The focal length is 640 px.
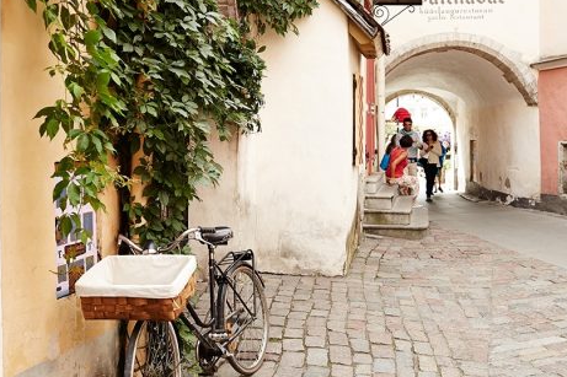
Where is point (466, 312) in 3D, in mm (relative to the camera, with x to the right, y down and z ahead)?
(1728, 1166, 6088)

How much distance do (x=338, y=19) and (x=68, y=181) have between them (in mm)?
5075

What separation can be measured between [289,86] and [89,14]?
14.0ft

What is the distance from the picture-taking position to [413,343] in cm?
524

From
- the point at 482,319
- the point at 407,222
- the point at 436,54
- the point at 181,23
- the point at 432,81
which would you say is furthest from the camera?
the point at 432,81

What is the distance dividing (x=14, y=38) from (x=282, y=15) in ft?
14.2

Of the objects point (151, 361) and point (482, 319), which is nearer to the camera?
point (151, 361)

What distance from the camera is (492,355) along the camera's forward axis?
4.97 meters

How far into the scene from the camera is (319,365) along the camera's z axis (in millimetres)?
4691

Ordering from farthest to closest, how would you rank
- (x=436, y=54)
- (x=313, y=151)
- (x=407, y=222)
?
(x=436, y=54)
(x=407, y=222)
(x=313, y=151)

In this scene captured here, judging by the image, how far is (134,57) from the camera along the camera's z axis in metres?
3.77

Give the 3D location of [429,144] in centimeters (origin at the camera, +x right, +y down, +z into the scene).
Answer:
(411, -125, 1791)

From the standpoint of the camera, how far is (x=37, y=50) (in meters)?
3.15

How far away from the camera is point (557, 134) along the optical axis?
13.9 metres

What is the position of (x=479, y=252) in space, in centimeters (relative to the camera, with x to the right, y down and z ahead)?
(278, 91, 914)

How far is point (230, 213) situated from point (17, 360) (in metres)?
4.04

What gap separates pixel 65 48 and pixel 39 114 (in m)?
0.35

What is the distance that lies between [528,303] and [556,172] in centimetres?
850

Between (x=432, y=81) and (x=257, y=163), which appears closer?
(x=257, y=163)

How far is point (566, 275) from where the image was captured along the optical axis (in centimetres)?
753

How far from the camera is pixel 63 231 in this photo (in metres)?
2.99

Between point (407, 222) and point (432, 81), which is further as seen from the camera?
point (432, 81)

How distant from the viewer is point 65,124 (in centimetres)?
291
